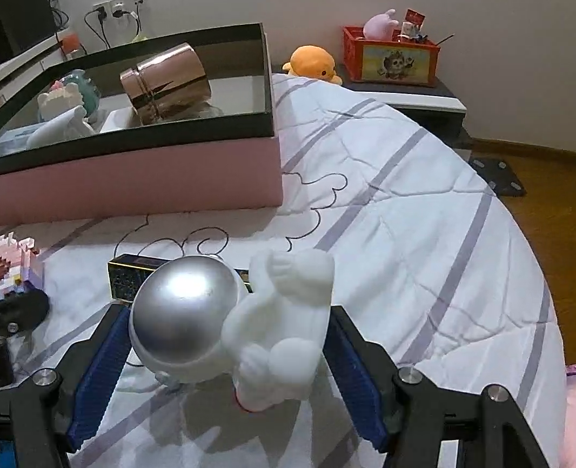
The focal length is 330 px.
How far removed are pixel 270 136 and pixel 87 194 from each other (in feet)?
0.382

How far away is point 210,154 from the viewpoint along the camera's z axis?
0.539 feet

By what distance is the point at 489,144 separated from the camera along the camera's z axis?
1437 millimetres

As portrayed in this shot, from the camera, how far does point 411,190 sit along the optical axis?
0.640 ft

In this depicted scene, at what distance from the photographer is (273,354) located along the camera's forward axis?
0.080m

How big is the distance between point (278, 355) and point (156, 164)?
129 millimetres

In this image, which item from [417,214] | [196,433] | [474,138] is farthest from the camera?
[474,138]

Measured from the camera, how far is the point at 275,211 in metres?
0.188

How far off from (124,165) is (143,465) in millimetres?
149

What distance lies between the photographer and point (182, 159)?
0.542 ft

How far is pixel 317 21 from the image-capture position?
42.49 inches

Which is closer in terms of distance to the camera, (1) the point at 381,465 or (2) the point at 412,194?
(1) the point at 381,465

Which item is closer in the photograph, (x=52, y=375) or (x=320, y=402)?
(x=52, y=375)

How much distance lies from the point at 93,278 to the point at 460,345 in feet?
0.611

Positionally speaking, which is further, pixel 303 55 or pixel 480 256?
pixel 303 55

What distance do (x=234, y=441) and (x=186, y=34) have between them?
14.60 inches

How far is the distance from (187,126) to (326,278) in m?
0.106

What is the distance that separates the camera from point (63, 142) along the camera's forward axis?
15.0 centimetres

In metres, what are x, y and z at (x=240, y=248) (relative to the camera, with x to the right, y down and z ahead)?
(-0.024, 0.007, 0.170)

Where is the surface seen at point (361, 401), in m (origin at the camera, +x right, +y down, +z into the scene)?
(0.021, 0.043, 0.078)

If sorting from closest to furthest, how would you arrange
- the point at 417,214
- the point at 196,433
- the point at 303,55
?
the point at 196,433 < the point at 417,214 < the point at 303,55

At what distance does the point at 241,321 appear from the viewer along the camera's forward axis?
0.082 meters

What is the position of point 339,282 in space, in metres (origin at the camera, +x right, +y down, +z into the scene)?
(0.024, 0.022, 0.153)
